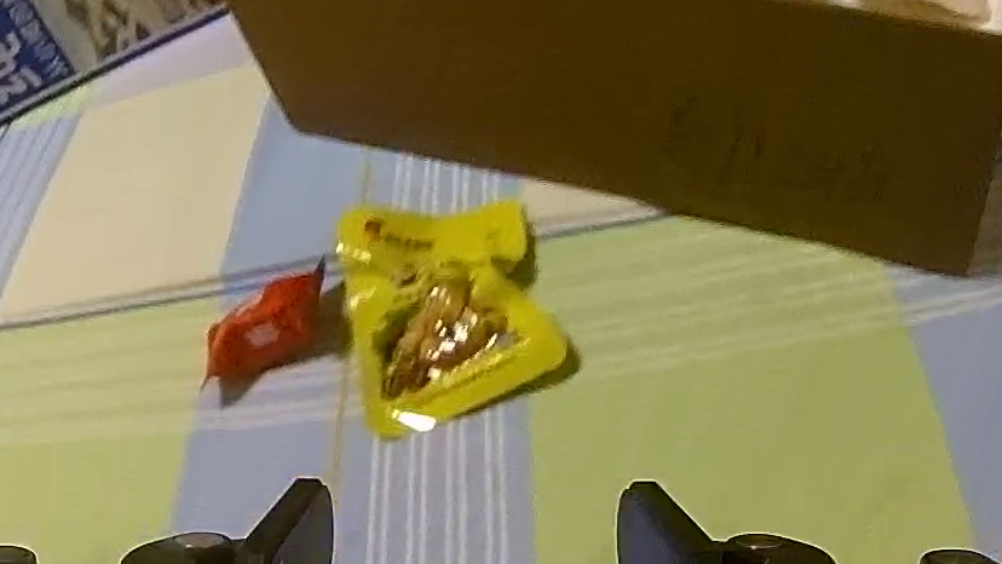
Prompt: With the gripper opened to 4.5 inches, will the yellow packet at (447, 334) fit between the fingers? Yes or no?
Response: Yes

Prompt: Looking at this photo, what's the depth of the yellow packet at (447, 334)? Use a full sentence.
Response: The yellow packet at (447, 334) has a depth from the camera of 13.8 inches.

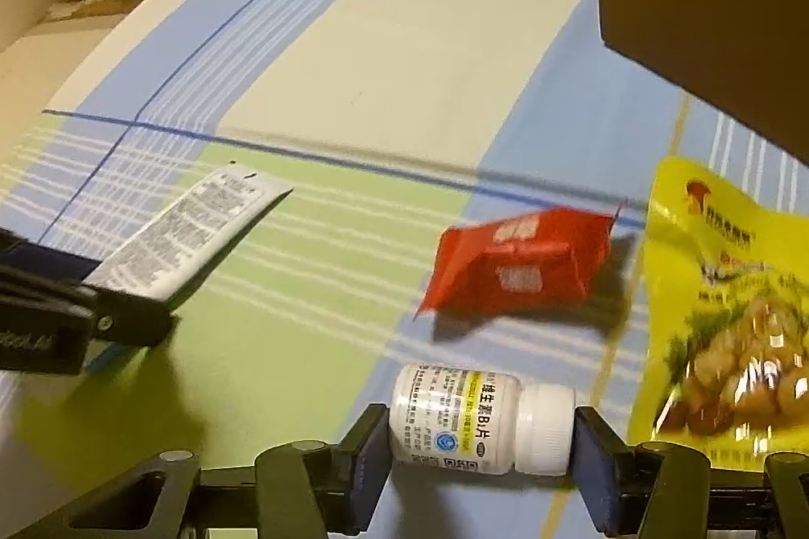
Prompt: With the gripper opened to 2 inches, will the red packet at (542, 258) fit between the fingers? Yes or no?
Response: Yes

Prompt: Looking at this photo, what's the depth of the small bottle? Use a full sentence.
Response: The small bottle has a depth from the camera of 5.3 inches.

